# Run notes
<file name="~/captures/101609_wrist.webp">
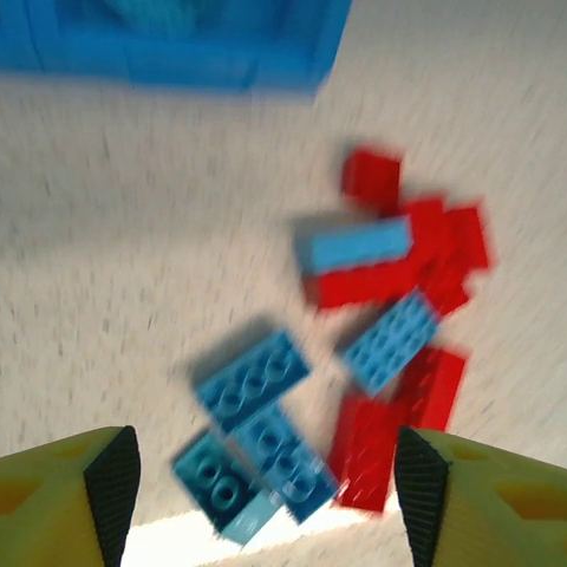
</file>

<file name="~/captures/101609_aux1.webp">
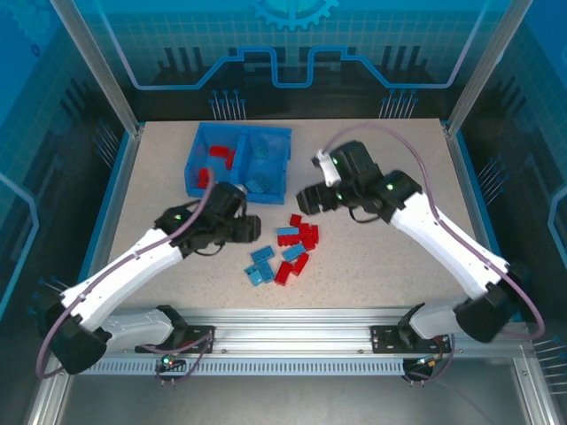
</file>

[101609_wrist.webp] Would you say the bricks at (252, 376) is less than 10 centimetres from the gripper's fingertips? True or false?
False.
